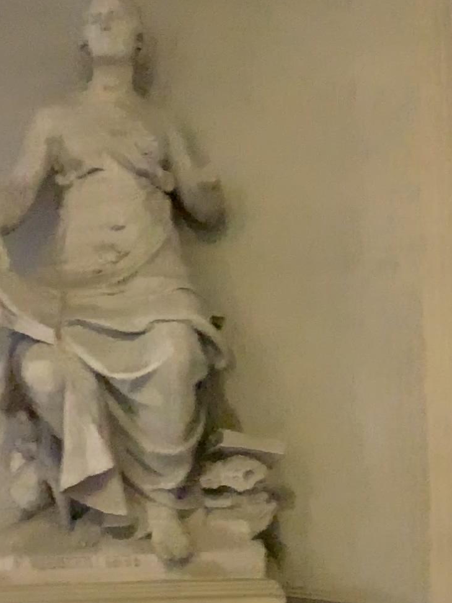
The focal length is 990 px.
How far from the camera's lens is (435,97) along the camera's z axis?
16.3ft

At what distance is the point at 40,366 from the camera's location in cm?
475

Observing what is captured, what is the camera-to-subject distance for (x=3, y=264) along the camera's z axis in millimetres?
4852

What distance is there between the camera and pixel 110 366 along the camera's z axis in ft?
15.5

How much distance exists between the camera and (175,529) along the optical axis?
4945mm

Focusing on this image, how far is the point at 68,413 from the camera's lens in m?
4.71

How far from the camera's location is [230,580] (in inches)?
190

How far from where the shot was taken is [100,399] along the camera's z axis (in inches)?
187
